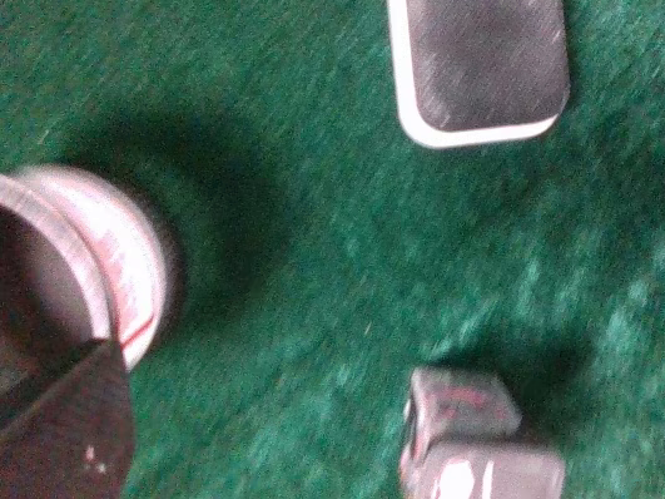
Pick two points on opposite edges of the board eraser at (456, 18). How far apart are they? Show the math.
Physical size ≈ 6.0 cm
Edges: (390, 24), (562, 11)
Apparent size = √((562 - 390)² + (24 - 11)²) = 172 px
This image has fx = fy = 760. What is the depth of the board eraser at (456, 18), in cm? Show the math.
Depth = focal length × physical size / apparent size = 760 × 6.0 / 172 = 26.5 cm
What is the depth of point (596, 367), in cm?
30.7
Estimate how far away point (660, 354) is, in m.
0.308
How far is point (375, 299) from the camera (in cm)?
29.7
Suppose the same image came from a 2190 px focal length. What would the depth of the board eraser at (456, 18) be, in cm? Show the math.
Depth = focal length × physical size / apparent size = 2190 × 6.0 / 172 = 76.4 cm
